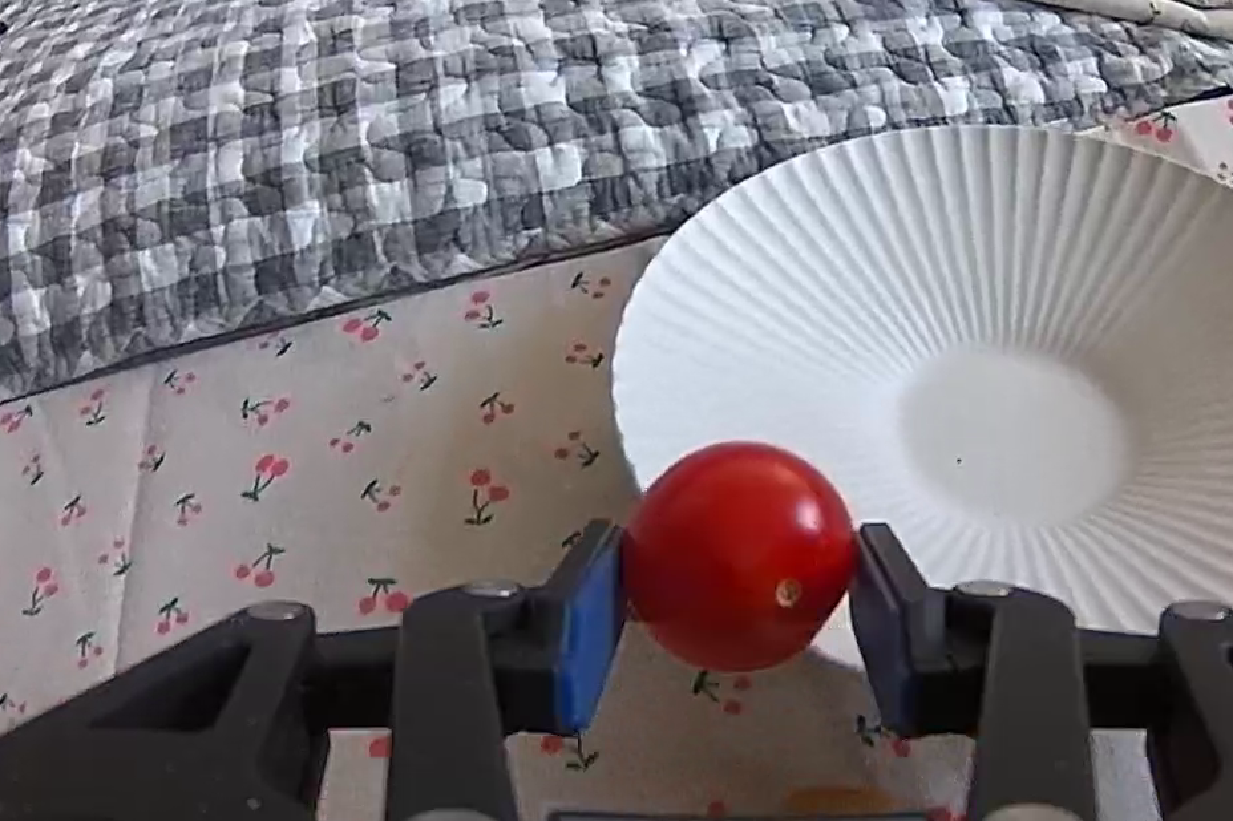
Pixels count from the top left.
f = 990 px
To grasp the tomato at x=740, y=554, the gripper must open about 32 mm.
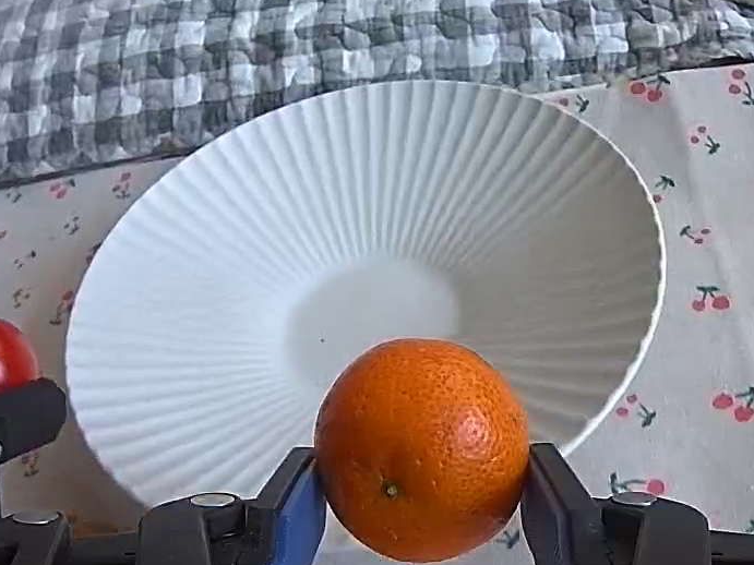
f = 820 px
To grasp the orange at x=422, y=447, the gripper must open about 35 mm.
